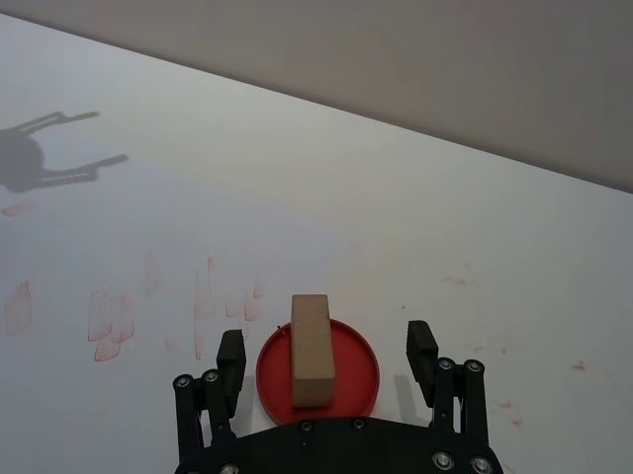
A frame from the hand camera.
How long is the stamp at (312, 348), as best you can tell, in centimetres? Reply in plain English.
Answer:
It comes to about 5.4cm.
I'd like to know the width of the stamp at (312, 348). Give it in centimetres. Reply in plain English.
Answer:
Best guess: 1.9cm.
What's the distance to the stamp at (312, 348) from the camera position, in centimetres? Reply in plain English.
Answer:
It's 17.8cm away.
